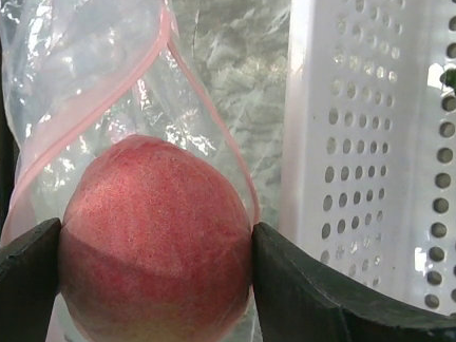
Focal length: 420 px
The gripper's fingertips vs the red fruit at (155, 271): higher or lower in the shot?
The gripper's fingertips are higher in the shot.
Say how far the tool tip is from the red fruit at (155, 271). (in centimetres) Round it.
My estimate: 3 cm.
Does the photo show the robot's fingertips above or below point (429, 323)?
In the photo, the robot's fingertips are above point (429, 323).
